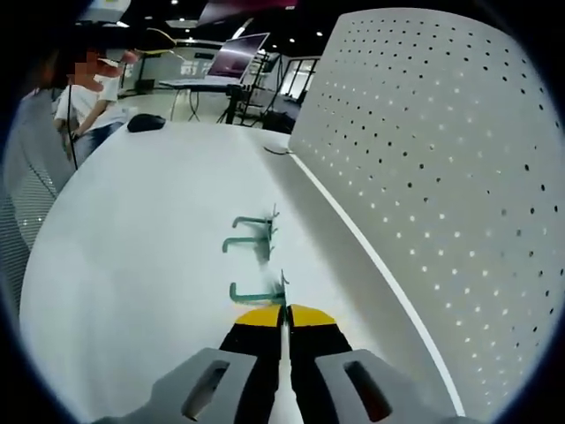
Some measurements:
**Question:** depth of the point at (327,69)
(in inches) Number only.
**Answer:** 10.4

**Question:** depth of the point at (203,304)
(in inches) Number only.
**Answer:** 4.6

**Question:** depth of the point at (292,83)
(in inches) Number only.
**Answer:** 193.1

